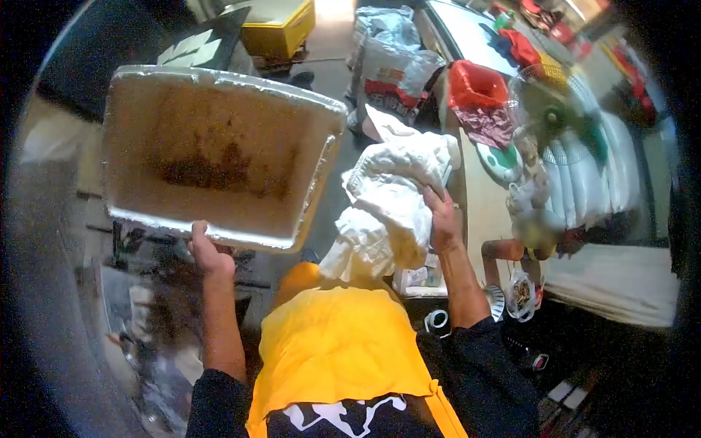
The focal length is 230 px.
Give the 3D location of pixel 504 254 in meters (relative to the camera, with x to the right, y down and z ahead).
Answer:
(0.631, 0.125, 0.720)

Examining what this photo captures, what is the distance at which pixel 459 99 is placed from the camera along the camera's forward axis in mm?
735

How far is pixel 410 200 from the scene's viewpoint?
1.348ft

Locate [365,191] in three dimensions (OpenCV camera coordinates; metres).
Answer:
(0.037, -0.056, 0.408)

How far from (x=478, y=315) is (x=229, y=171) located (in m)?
0.633

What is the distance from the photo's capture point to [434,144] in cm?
40.2

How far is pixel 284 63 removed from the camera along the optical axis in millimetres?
1124

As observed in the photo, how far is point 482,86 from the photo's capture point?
26.15 inches

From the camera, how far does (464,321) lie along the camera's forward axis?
14.11 inches

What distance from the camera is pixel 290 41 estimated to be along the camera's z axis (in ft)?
3.298

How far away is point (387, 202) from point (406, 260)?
135mm

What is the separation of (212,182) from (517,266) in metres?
1.085

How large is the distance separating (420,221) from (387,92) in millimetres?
842

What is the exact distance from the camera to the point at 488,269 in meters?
0.716

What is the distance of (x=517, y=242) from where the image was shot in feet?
2.329

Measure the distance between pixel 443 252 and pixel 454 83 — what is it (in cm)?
77.5

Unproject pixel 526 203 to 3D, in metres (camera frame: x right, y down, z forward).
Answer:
(0.733, -0.078, 0.683)
